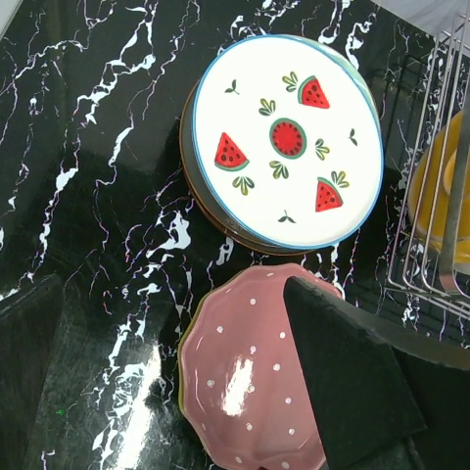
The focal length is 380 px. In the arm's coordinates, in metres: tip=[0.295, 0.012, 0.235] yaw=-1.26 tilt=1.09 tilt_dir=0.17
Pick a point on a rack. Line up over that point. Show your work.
Rack: pixel (446, 284)
Going straight down, the gripper lands at: (118, 305)
Gap right in the picture ≈ 0.280 m
Gap up in the picture ≈ 0.020 m
Picture right, in the arm's axes = (cos(yaw), sin(yaw)) = (cos(-1.26), sin(-1.26)) = (0.306, -0.952)
Picture up, in the arm's axes = (-sin(yaw), cos(yaw)) = (0.952, 0.306)
Move = gap right · picture right + gap up · picture up = 0.280 · (0.306, -0.952) + 0.020 · (0.952, 0.306) = (0.105, -0.260) m
New position = tip + move = (0.295, 0.012) + (0.105, -0.260) = (0.400, -0.248) m
Distance to move = √(0.105² + (-0.260)²) = 0.280 m
Lined up before moving (within 0.02 m)? 0.280 ≥ 0.02, so no
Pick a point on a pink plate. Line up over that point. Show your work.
Pink plate: pixel (244, 397)
Going straight down, the gripper lands at: (118, 305)
Gap right in the picture ≈ 0.116 m
Gap up in the picture ≈ -0.081 m
Picture right, in the arm's axes = (cos(yaw), sin(yaw)) = (cos(-1.26), sin(-1.26)) = (0.306, -0.952)
Picture up, in the arm's axes = (-sin(yaw), cos(yaw)) = (0.952, 0.306)
Move = gap right · picture right + gap up · picture up = 0.116 · (0.306, -0.952) + (-0.081) · (0.952, 0.306) = (-0.042, -0.135) m
New position = tip + move = (0.295, 0.012) + (-0.042, -0.135) = (0.253, -0.123) m
Distance to move = √((-0.042)² + (-0.135)²) = 0.141 m
Lined up before moving (within 0.02 m)? 0.141 ≥ 0.02, so no
